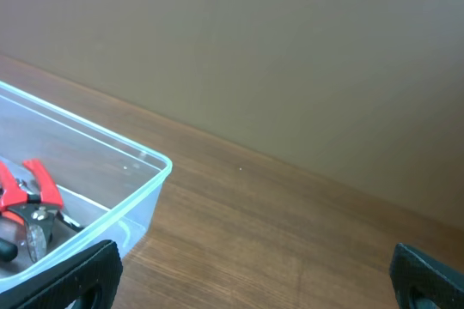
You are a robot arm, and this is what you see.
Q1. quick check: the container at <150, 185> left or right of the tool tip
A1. left

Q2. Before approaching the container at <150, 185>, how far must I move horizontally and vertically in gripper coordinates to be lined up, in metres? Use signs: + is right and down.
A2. [-0.09, 0.06]

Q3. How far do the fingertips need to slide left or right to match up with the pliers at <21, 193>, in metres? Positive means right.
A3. -0.24

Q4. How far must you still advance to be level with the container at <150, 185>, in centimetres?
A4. 14

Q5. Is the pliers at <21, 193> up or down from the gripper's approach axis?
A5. down

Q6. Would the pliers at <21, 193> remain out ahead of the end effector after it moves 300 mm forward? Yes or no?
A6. no

